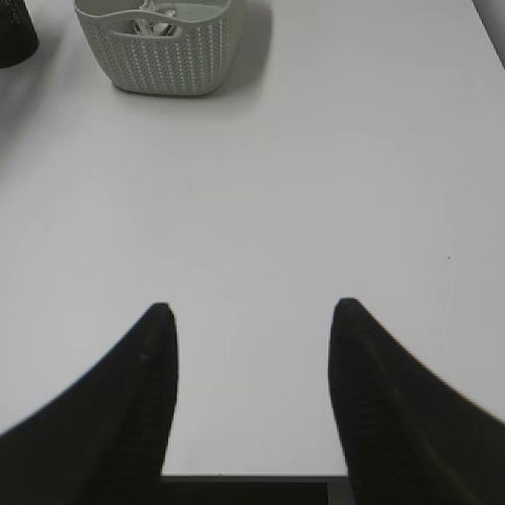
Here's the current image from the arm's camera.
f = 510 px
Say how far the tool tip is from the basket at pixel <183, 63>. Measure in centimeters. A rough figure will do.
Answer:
41
